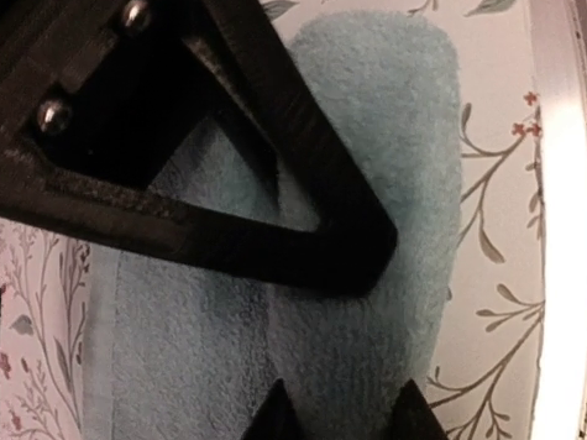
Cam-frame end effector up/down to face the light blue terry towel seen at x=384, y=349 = up
